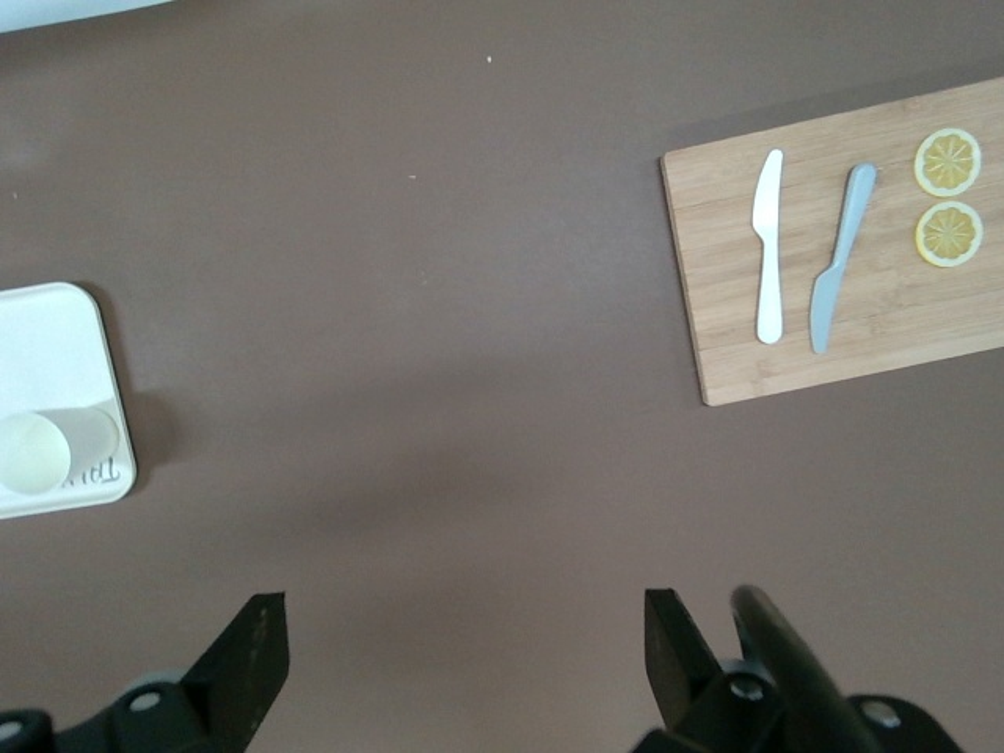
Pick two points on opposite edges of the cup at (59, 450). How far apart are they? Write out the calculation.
Physical size ≈ 6.9 cm
Endpoints: (59, 410), (59, 483)
Apparent size = 483 - 410 = 73 px
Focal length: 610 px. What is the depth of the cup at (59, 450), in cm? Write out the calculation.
Distance = focal length × physical size / apparent size = 610 × 6.9 / 73 = 57.7 cm
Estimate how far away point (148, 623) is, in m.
0.628
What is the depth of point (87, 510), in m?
0.615
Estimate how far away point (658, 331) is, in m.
0.579
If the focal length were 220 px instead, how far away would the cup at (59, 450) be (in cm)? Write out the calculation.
Distance = focal length × physical size / apparent size = 220 × 6.9 / 73 = 20.8 cm
